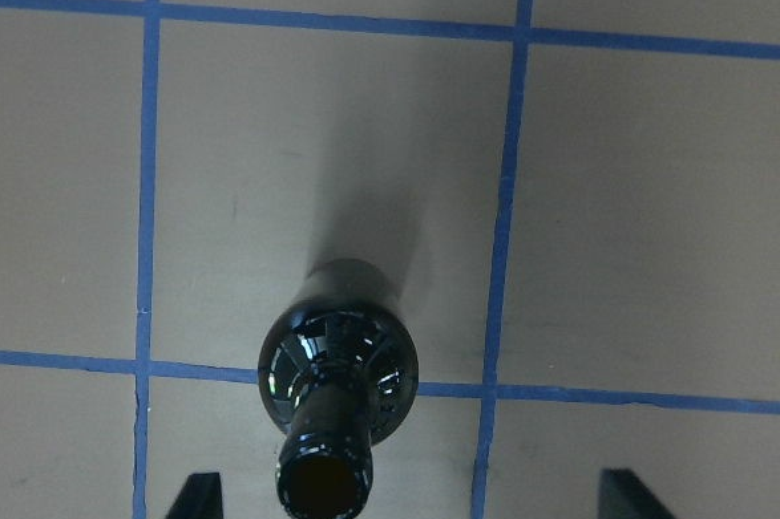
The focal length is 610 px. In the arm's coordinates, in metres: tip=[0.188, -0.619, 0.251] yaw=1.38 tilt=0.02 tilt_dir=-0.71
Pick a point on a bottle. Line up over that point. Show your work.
Bottle: at (338, 355)
Spot straight below the gripper: (390, 372)
Error right in the picture: about -0.022 m
Error up in the picture: about 0.009 m
Picture right, in the arm's axes = (cos(yaw), sin(yaw)) = (cos(1.38), sin(1.38)) = (0.190, 0.982)
Picture up, in the arm's axes = (-sin(yaw), cos(yaw)) = (-0.982, 0.190)
Move = error right * picture right + error up * picture up = -0.022 * (0.190, 0.982) + 0.009 * (-0.982, 0.190) = (-0.013, -0.020) m
Target = tip + move = (0.188, -0.619) + (-0.013, -0.020) = (0.175, -0.639) m
Length of the move = sqrt((-0.013)^2 + (-0.020)^2) = 0.024 m
Lined up to begin with (within 0.02 m)? 0.024 >= 0.02, so no
